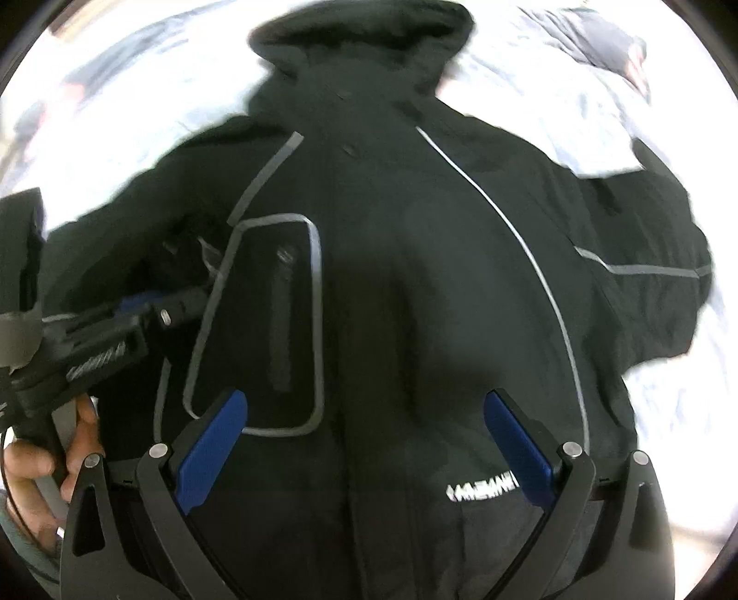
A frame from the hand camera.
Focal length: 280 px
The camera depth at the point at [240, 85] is 27.4 cm.
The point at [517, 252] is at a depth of 21.9 cm.
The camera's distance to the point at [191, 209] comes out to 21.6 cm.
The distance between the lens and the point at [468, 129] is 24.4 cm.
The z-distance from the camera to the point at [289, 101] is 23.2 cm.
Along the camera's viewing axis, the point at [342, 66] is 24.8 cm out.
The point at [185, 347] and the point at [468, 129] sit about 33.7 cm from each other.
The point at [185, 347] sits 19.2 cm from the camera.
